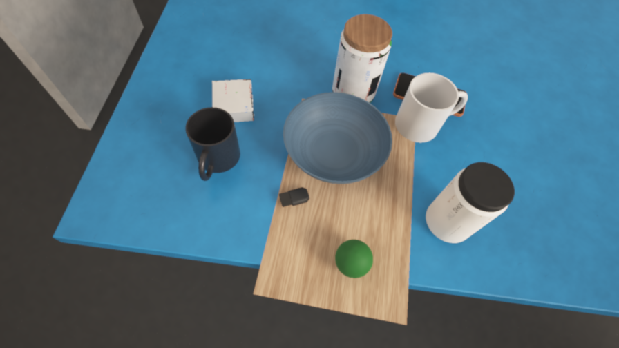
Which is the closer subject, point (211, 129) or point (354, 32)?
point (354, 32)

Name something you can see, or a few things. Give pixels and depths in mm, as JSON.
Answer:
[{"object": "jar", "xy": [470, 201], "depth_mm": 474}, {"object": "box", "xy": [234, 99], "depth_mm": 664}, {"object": "bowl", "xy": [337, 137], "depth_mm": 667}]

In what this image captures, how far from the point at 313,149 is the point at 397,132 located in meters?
0.168

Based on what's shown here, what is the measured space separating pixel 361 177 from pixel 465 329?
0.914m

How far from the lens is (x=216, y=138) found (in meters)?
0.651

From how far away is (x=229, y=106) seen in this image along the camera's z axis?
0.655m

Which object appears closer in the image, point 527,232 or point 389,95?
point 527,232

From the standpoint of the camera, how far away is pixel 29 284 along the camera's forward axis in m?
1.192

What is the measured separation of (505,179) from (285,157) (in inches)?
13.78

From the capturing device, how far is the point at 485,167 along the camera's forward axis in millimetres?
492

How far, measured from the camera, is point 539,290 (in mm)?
555

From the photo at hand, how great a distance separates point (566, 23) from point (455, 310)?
922 millimetres

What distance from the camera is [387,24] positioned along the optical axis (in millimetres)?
602

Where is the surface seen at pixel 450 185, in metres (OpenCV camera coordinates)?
(0.203, 0.016, 0.515)

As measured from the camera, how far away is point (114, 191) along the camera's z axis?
23.36 inches

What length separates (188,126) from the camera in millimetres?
570

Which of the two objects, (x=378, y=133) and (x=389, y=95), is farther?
(x=389, y=95)

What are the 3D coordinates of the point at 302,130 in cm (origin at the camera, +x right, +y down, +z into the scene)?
(-1.2, -7.9, 65.4)
